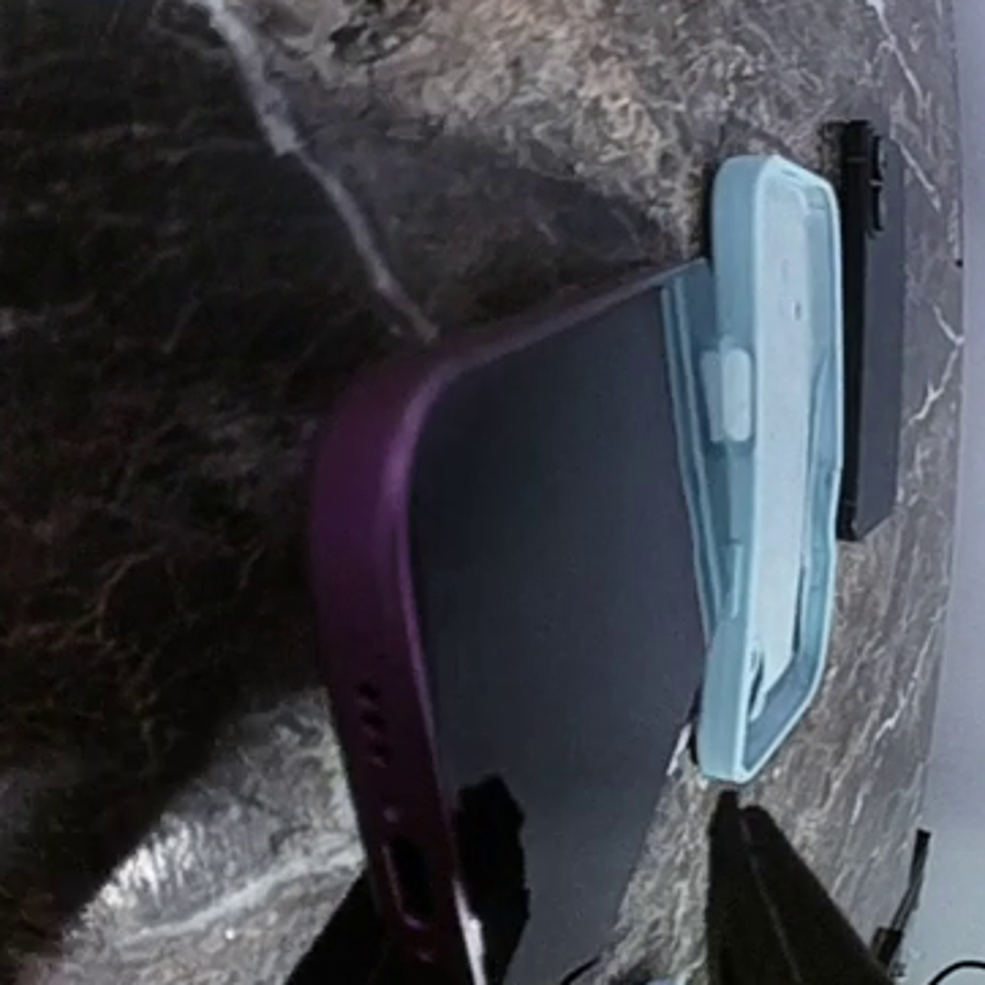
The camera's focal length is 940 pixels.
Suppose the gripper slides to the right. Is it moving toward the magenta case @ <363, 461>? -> No
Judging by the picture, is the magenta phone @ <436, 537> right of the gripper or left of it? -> Left
